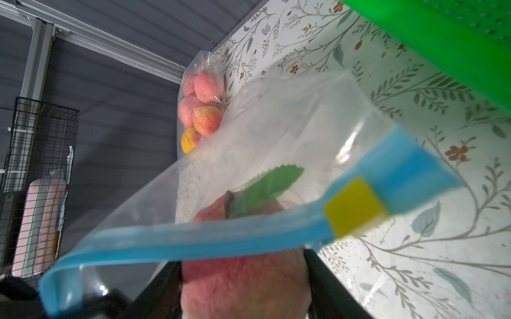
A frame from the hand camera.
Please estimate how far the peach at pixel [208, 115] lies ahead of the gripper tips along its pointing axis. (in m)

0.323 m from the fingertips.

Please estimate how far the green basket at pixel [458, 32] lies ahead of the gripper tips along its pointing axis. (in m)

0.048 m from the fingertips.

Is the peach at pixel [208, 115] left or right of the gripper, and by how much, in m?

From here, 0.089 m to the left.

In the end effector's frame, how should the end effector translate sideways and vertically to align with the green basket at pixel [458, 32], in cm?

It's 10.9 cm to the right and 10.0 cm up in the gripper's frame.

